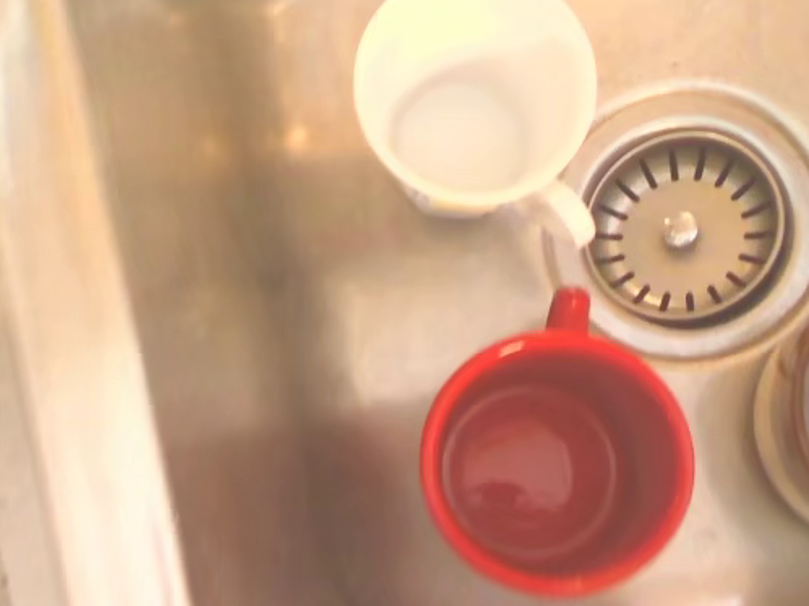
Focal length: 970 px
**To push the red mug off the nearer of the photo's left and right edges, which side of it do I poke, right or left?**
left

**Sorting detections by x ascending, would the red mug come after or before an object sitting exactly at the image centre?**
after

